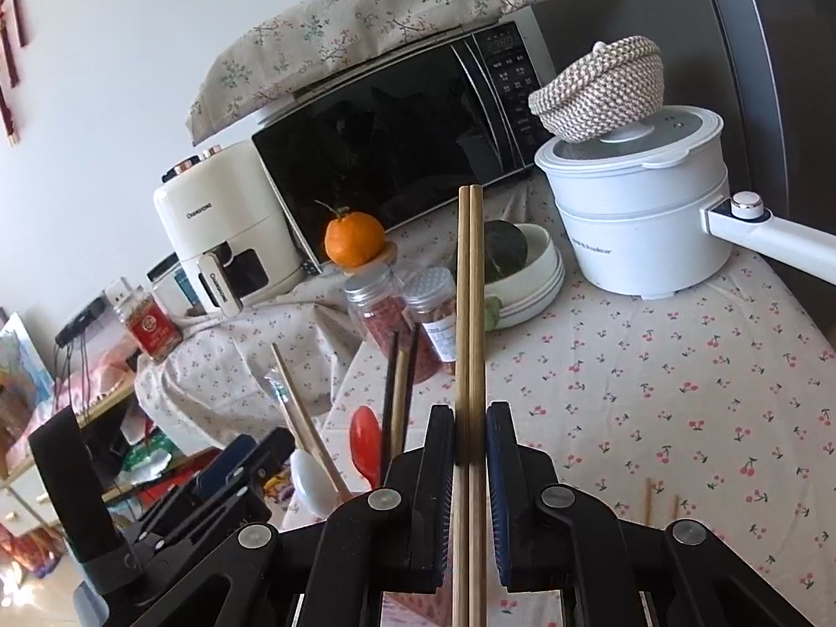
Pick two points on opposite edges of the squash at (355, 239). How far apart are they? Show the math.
Actual size: about 8.3 cm
Edges: (324, 236), (385, 242)
Apparent size = sqrt((385 - 324)^2 + (242 - 236)^2) = 61 px
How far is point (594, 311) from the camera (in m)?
0.502
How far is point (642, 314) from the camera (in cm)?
46.3
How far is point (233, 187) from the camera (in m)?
0.620
